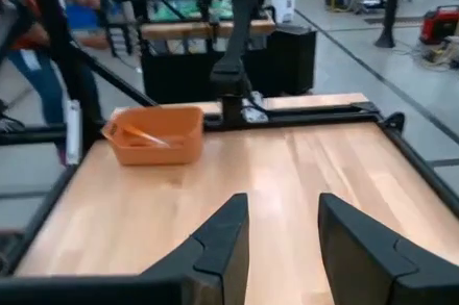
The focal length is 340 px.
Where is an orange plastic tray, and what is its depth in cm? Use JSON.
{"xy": [170, 125], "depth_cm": 82.5}
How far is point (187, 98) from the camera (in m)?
2.094
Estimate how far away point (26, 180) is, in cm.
228.0
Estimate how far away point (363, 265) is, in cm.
7.2
